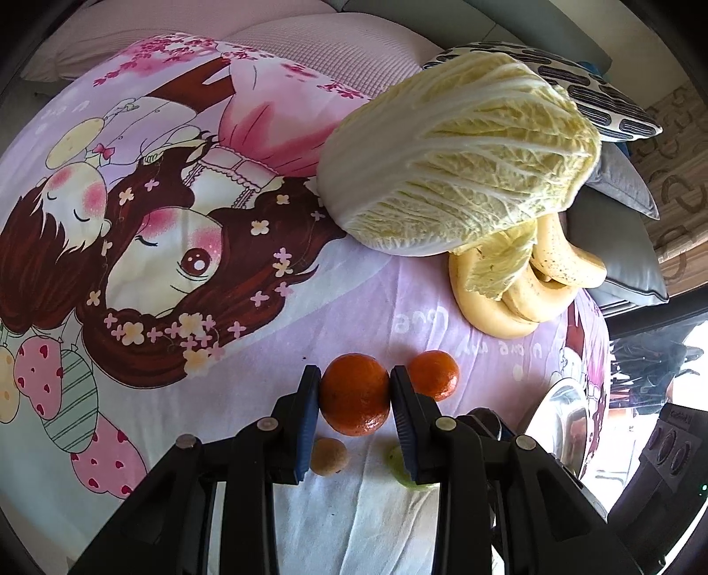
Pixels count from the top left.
Please determine how far apart the little tan fruit at pixel [328, 457] and the surface at [350, 363] are. Use millimeters. A rough figure will do. Just the number. 69
Please determine how far apart the surface at [328, 497] and the surface at [508, 381] are. Use millimeters. A rough figure will do. Just the number. 198
Please determine how far apart the surface at [182, 104] and the surface at [401, 172] are. Use millimeters. A rough figure will do. Just the number. 222
Please determine how far apart the surface at [545, 227] and the surface at [174, 106] are. Use millimeters. A rough figure will do. Just the number. 323
